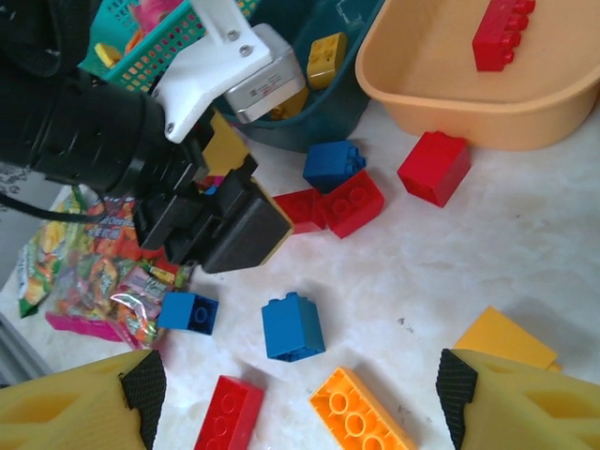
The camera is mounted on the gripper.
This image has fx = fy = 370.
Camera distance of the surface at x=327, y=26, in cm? Estimated at 42.3 cm.
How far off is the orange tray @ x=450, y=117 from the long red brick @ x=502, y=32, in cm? Best guess: 8.8 cm.
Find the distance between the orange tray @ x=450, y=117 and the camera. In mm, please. Looks like 239 mm.
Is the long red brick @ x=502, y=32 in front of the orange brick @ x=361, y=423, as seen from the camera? nope
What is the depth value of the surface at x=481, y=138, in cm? The surface at x=481, y=138 sits about 25.0 cm away.
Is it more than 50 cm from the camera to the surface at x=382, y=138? nope
